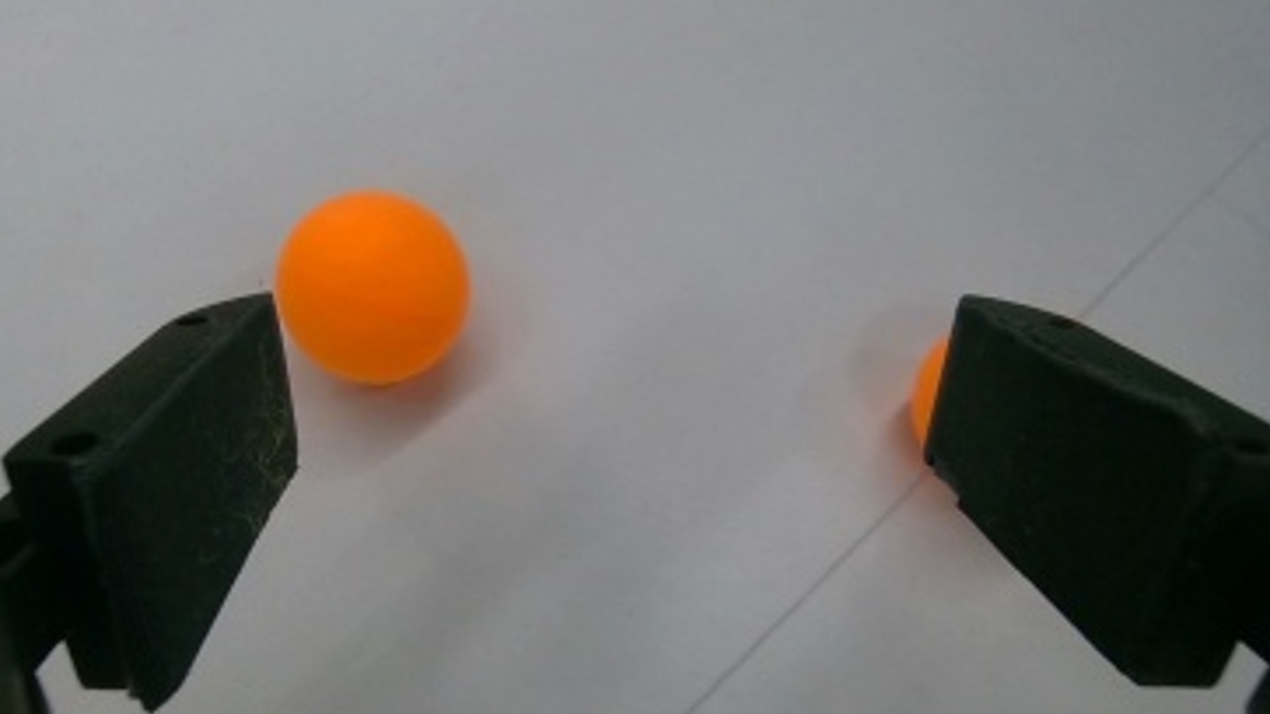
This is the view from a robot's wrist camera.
### How far off is the orange ball located at (369, 274) from whoever took this picture? [cm]
14.6cm.

### I need the width of the orange ball located at (369, 274). [cm]
3.8cm.

